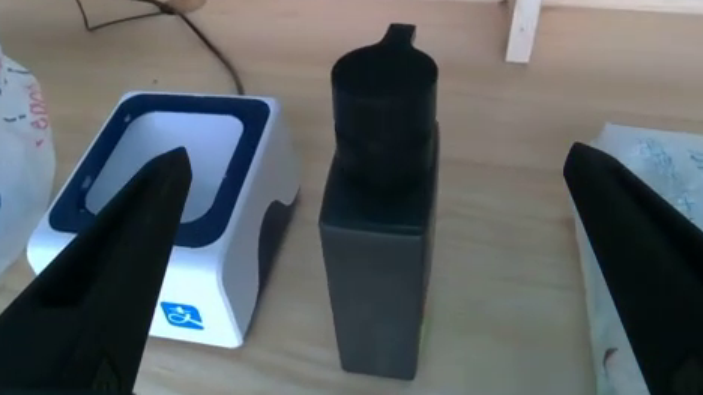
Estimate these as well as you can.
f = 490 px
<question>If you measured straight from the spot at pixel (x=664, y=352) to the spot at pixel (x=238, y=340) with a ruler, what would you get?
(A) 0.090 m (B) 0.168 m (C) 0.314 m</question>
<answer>B</answer>
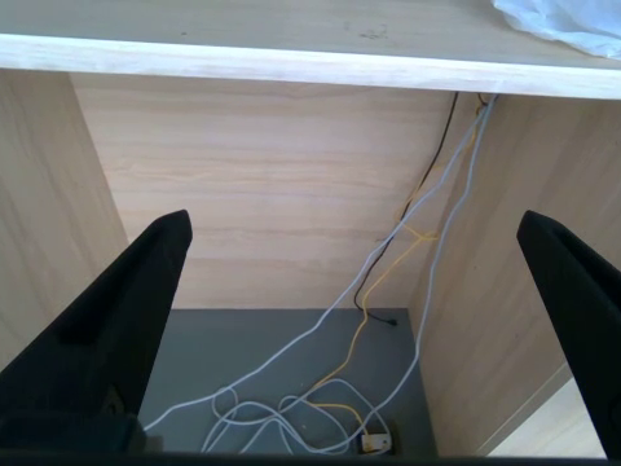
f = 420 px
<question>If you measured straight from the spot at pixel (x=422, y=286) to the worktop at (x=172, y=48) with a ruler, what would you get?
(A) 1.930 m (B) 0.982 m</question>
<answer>B</answer>
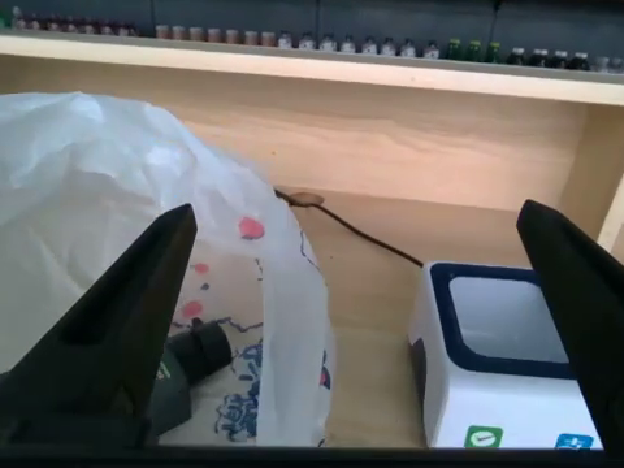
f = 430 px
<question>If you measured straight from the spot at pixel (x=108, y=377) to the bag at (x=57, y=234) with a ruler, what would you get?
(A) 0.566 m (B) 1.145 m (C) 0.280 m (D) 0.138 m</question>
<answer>C</answer>
